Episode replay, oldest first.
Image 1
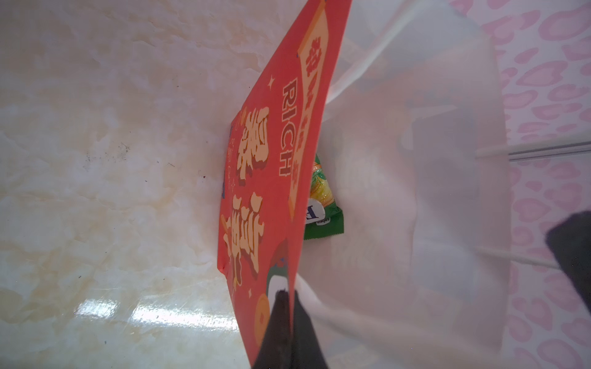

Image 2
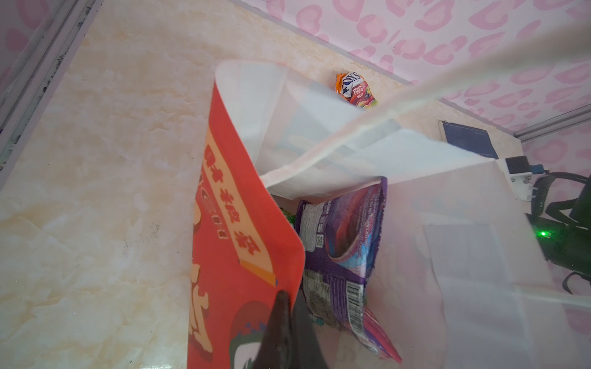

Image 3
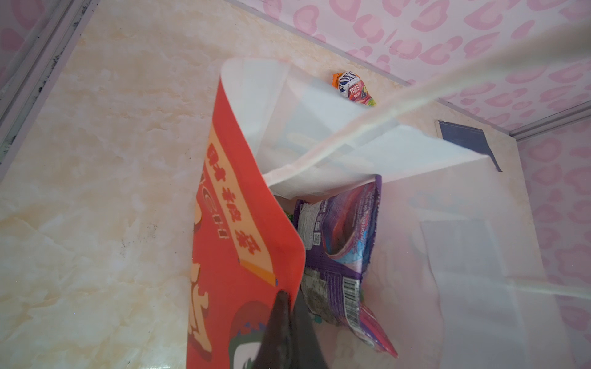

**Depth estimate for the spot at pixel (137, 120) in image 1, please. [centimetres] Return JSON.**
{"estimate_cm": 27.0}

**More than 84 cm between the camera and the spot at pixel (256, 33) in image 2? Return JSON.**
{"estimate": false}

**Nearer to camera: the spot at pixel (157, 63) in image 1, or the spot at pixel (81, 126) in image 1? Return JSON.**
{"estimate": "spot at pixel (81, 126) in image 1"}

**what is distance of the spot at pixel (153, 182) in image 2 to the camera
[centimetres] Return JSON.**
{"estimate_cm": 29.6}

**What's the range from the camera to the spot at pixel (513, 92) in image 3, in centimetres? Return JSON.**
{"estimate_cm": 56.7}

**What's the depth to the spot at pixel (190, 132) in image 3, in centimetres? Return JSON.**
{"estimate_cm": 33.0}

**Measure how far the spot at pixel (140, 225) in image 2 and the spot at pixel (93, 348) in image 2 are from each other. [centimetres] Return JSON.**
{"estimate_cm": 13.4}

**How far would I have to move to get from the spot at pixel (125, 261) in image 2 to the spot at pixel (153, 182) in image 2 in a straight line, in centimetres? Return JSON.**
{"estimate_cm": 10.1}

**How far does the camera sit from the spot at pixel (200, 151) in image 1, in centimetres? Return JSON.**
{"estimate_cm": 30.3}

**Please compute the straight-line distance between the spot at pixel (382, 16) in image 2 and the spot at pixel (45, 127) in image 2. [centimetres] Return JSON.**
{"estimate_cm": 60.5}

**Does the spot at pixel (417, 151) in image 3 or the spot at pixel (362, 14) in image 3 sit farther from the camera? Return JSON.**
{"estimate": "spot at pixel (362, 14) in image 3"}

